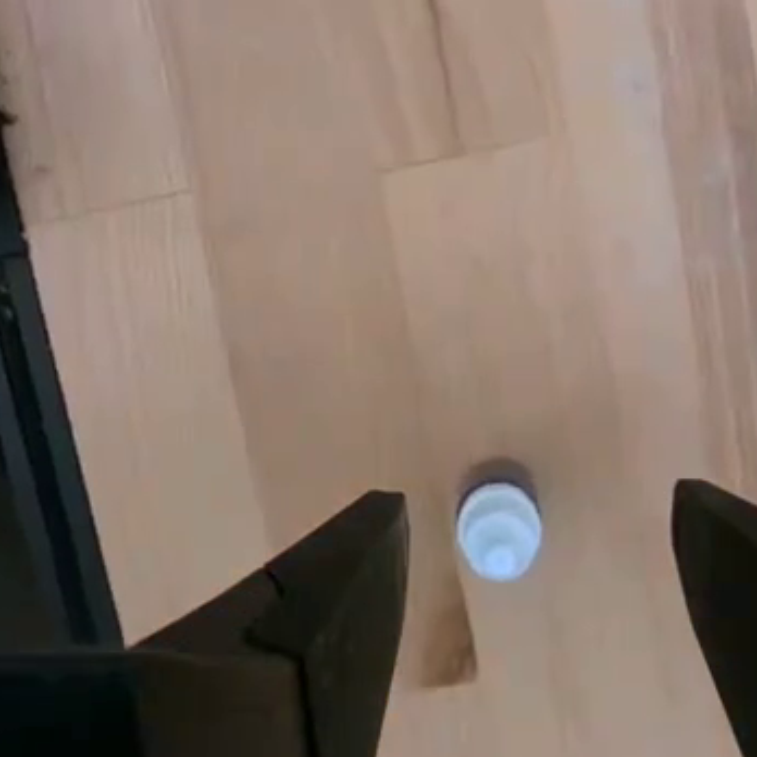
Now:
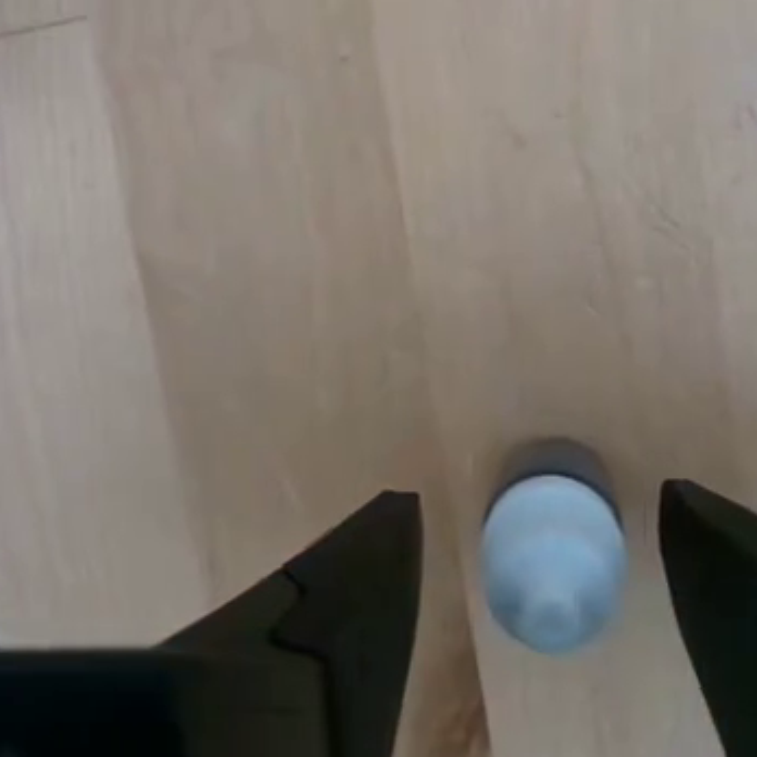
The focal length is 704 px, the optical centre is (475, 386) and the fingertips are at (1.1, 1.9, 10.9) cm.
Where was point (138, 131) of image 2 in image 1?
[226, 266]
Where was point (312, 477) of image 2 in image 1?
[345, 479]
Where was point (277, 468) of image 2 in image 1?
[322, 476]
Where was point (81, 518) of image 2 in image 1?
[179, 512]
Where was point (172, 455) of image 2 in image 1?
[248, 470]
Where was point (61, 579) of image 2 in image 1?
[163, 553]
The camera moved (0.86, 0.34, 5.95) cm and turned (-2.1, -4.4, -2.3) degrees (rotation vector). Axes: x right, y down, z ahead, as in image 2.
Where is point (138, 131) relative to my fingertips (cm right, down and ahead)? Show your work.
Match in image 1: (226, 266)
Lens distortion: small
With the camera's turn undone = (226, 266) rotated by (2.1, 4.4, 2.3) degrees = (289, 234)
Shift in x = 289 - 138 = 151 px
Pixels from centre = 289 - 475 = -186 px
Depth = (focal length · move right - pixels from centre · move ahead) / shift = (704 · 0.86 - (-186) · 5.95) / 151 = (605.44 - (-1106.7)) / 151 = 1712.14 / 151 = 11.3 cm
Right of the camera = (x - centre x) · depth / focal length = (138 - 475) · 11.3 / 704 = -5.4 cm
Down from the camera = (y - centre y) · depth / focal length = (131 - 386) · 11.3 / 704 = -4.1 cm
Offset = (right, down, depth) - fingertips = (-5.4, -4.1, 11.3) - (1.1, 1.9, 10.9) = (-6.5, -6.0, 0.4) cm
Between the fingers? no
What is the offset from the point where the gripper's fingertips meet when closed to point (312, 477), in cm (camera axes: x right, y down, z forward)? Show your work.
Match in image 1: (345, 479)
Lens distortion: small
With the camera's turn undone = (345, 479) rotated by (2.1, 4.4, 2.3) degrees = (398, 448)
Shift in x = 398 - 312 = 86 px
Pixels from centre = 398 - 475 = -77 px
Depth = (focal length · move right - pixels from centre · move ahead) / shift = (704 · 0.86 - (-77) · 5.95) / 86 = (605.44 - (-458.15)) / 86 = 1063.59 / 86 = 12.4 cm
Right of the camera = (x - centre x) · depth / focal length = (312 - 475) · 12.4 / 704 = -2.9 cm
Down from the camera = (y - centre y) · depth / focal length = (477 - 386) · 12.4 / 704 = 1.6 cm
Offset = (right, down, depth) - fingertips = (-2.9, 1.6, 12.4) - (1.1, 1.9, 10.9) = (-4.0, -0.3, 1.5) cm
Between the fingers? maybe
